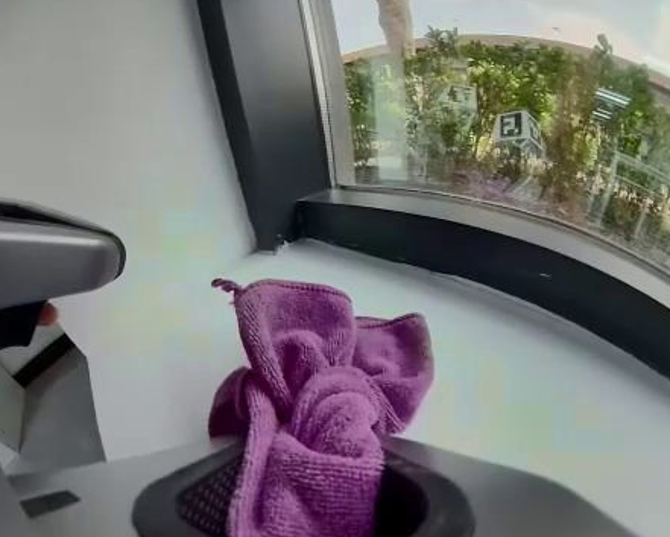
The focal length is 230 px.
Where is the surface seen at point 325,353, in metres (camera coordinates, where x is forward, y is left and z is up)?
(0.108, 0.004, -0.042)

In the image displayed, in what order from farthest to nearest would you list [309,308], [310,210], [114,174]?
[310,210] → [114,174] → [309,308]

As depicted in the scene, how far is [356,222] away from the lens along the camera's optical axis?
0.247m

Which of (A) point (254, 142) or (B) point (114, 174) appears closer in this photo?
(B) point (114, 174)

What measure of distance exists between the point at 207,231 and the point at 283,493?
0.855 feet

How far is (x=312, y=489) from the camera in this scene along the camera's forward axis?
0.163 ft

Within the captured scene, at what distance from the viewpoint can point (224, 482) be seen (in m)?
0.050

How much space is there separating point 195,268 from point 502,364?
0.300m

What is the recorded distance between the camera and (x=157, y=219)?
0.642ft

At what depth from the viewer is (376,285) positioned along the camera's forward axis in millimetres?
204

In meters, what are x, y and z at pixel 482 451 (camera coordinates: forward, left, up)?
(0.081, -0.076, -0.084)

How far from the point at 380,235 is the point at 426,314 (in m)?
0.098

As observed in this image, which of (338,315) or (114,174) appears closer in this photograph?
(338,315)

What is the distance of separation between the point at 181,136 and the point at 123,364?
0.229 metres

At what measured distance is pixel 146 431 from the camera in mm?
93

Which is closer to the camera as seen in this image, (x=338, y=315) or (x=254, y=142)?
(x=338, y=315)

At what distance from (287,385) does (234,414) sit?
3.0 cm

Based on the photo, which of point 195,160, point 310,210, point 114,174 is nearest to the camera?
point 114,174

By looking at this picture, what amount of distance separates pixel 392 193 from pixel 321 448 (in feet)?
0.865

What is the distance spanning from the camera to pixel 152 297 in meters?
0.203

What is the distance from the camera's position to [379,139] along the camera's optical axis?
29.9cm

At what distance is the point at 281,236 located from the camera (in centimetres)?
28.0

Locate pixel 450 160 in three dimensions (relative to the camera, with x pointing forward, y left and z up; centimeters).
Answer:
(25.4, -13.4, 12.8)
